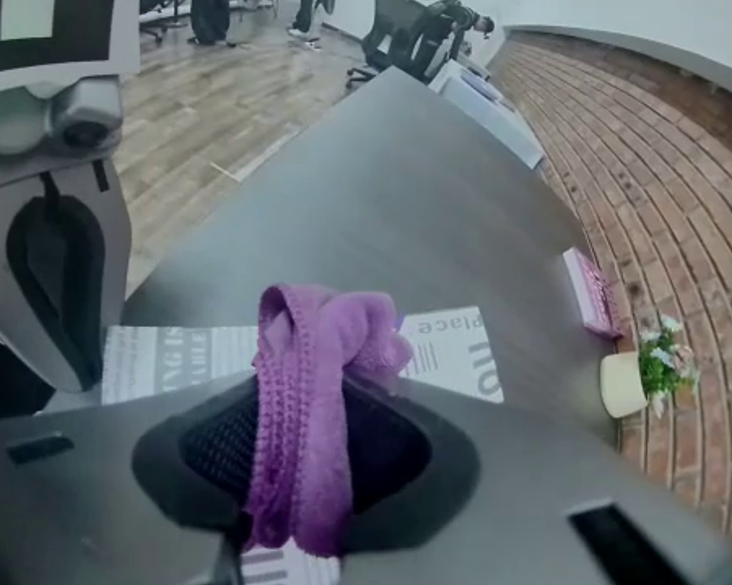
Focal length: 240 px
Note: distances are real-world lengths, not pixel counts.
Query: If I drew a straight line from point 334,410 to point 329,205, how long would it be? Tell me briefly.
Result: The distance of point 334,410 from point 329,205 is about 180 mm.
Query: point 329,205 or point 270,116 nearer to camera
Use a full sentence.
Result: Checking point 329,205 against point 270,116, the one with less depth is point 329,205.
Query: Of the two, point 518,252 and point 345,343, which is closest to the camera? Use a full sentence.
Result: For point 518,252 versus point 345,343, closer to the camera is point 345,343.
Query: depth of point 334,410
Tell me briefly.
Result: Along the camera's viewing axis, point 334,410 is 92 mm out.
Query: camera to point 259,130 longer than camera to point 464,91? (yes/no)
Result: Yes.
